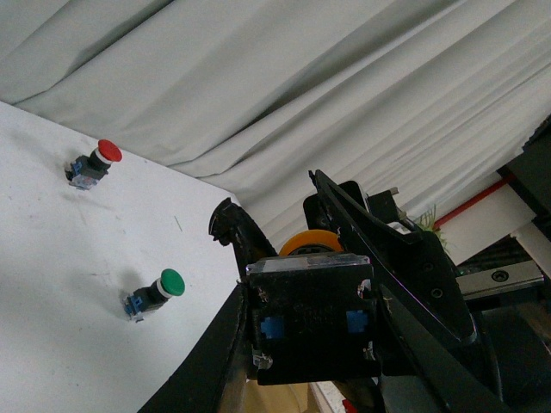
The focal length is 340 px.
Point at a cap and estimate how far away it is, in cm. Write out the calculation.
Position in the image: (173, 284)
Opposite edges: (172, 269), (172, 294)
Span in the image = 294 − 269 = 25 px
Actual span ≈ 3.4 cm
Distance from the camera = focal length × actual span ÷ span in the image = 340 × 3.4 ÷ 25 = 46.2 cm
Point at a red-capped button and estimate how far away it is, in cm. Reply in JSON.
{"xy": [109, 151], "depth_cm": 48.2}
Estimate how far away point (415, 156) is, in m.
1.306
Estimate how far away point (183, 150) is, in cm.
73.4
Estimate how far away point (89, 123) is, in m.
0.558
